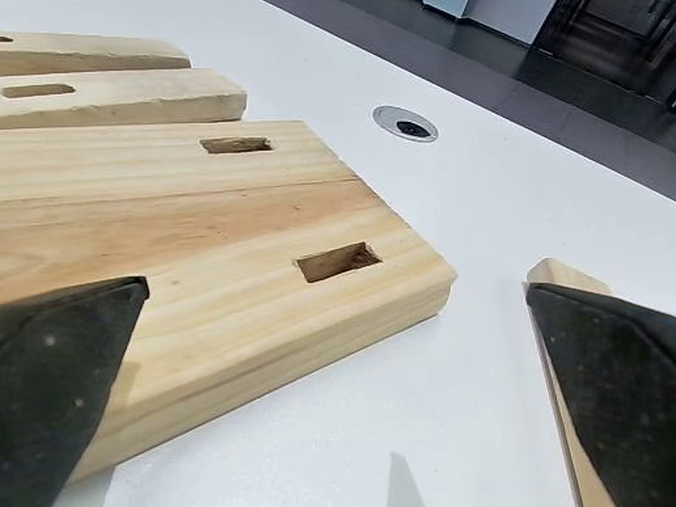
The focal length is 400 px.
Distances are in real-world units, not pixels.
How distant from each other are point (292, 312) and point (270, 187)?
0.225ft

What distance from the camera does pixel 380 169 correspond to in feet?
0.873

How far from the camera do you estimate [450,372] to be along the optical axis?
15.9 cm

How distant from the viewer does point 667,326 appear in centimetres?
6.3

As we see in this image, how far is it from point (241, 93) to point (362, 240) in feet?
0.442

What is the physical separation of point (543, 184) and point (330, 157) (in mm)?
197

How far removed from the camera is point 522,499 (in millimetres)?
130

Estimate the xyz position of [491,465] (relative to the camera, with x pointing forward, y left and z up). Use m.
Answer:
(0.136, -0.053, -0.074)

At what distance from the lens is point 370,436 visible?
0.430 feet

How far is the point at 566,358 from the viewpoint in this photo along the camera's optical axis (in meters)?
0.082

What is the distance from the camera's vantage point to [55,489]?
6.5 cm

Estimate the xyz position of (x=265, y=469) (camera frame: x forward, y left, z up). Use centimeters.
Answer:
(11.7, 2.2, -6.4)

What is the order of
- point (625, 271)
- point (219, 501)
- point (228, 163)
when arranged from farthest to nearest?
point (625, 271), point (228, 163), point (219, 501)

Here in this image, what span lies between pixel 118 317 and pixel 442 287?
0.120 m

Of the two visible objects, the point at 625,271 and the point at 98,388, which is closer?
the point at 98,388

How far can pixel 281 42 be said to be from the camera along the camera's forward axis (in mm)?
396

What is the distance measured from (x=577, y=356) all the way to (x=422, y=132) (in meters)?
0.277

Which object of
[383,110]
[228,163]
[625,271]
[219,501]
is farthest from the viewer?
[383,110]

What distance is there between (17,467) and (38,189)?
117mm

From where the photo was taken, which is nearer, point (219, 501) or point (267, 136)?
point (219, 501)

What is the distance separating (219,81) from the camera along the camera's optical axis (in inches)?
9.54

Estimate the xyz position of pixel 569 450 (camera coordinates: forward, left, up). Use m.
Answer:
(0.148, -0.087, -0.074)

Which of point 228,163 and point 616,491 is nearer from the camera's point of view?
point 616,491
